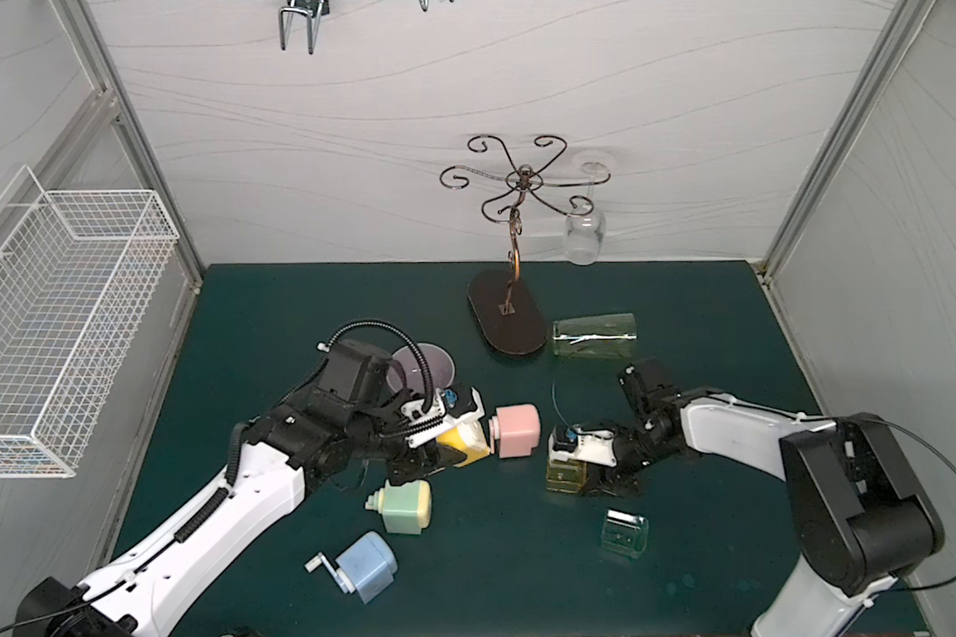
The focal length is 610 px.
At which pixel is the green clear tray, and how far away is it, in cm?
(623, 532), 89.1 cm
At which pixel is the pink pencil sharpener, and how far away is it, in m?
(517, 429), 0.914 m
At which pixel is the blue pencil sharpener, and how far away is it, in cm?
(367, 567), 78.2 cm
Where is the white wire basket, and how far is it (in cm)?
(8, 361), 69.6 cm
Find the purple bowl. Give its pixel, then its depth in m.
(403, 364), 1.014 m
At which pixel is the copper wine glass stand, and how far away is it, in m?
(508, 314), 1.148 m
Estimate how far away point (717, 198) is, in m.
1.153
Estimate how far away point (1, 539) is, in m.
0.724
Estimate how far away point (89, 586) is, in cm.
42.7
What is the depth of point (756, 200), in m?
1.162
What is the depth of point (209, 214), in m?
1.169
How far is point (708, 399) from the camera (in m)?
0.695
